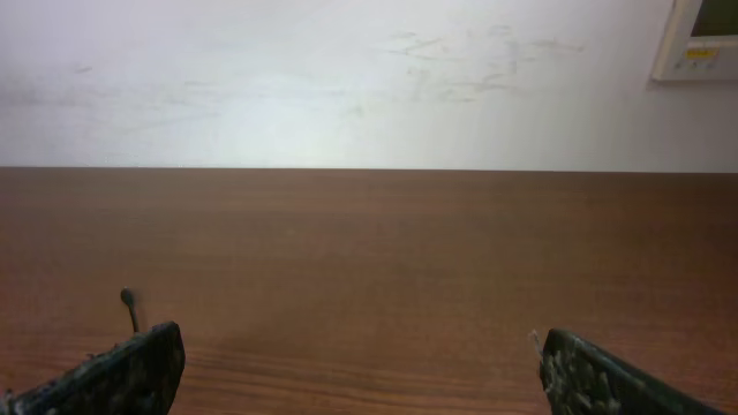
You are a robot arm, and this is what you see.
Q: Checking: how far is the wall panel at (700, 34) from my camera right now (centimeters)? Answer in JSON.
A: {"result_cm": 47.7}
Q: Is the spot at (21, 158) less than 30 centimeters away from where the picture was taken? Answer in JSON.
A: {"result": false}
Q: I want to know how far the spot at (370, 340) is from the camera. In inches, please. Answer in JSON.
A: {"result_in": 12.3}
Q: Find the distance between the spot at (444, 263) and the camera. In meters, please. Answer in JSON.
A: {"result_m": 0.401}
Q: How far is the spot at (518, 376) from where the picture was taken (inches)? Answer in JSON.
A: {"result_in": 11.0}
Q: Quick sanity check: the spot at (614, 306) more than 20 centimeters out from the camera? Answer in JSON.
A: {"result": true}
